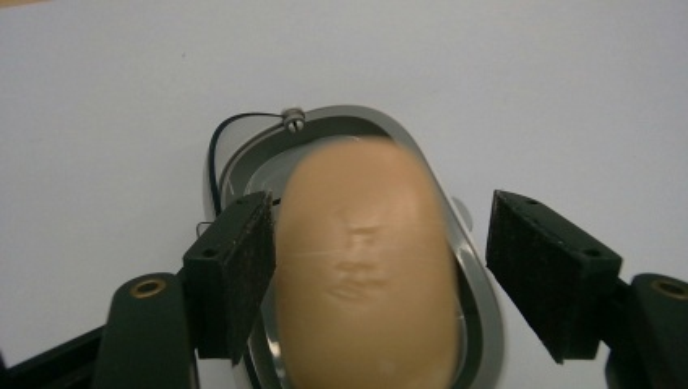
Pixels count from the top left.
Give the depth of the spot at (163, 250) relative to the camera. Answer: 16.5 cm.
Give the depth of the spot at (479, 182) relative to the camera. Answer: 19.1 cm.
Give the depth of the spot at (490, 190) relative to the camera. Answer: 18.9 cm.
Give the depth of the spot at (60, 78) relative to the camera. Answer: 21.5 cm.
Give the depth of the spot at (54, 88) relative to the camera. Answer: 21.2 cm.
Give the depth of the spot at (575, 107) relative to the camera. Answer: 22.2 cm.
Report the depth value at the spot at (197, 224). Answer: 17.1 cm.
